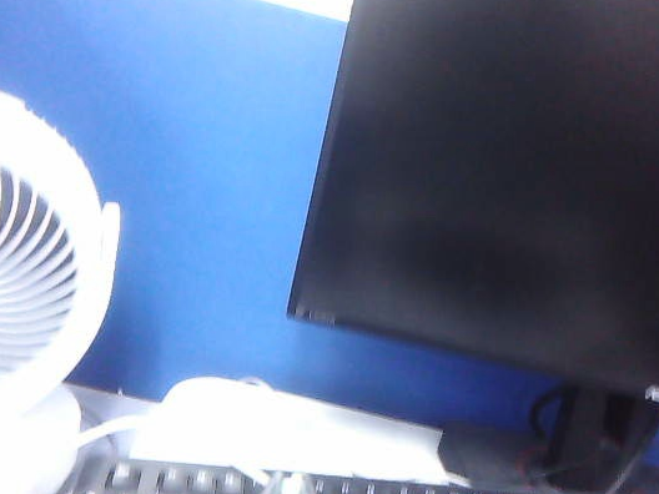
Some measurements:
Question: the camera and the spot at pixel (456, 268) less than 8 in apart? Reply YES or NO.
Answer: NO

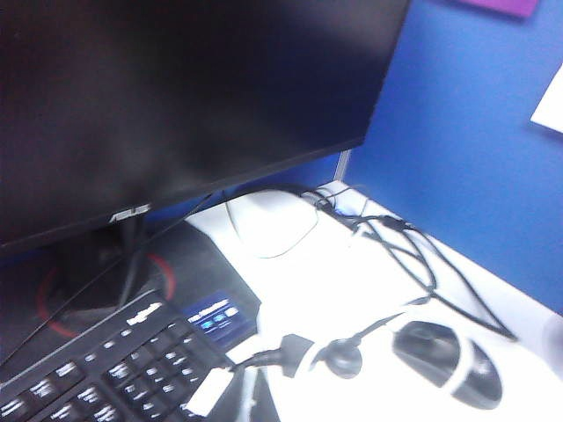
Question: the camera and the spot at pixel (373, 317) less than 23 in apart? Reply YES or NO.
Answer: YES

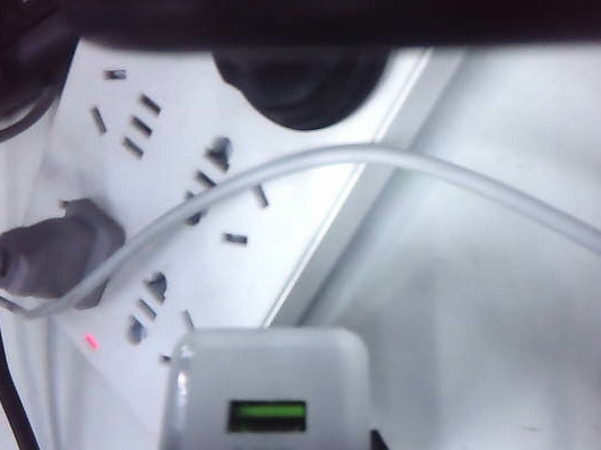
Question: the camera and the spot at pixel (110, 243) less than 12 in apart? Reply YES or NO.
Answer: YES

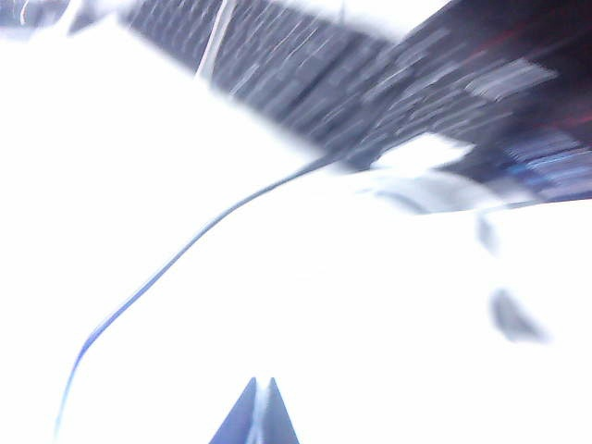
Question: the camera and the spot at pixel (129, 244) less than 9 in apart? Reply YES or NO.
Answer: NO

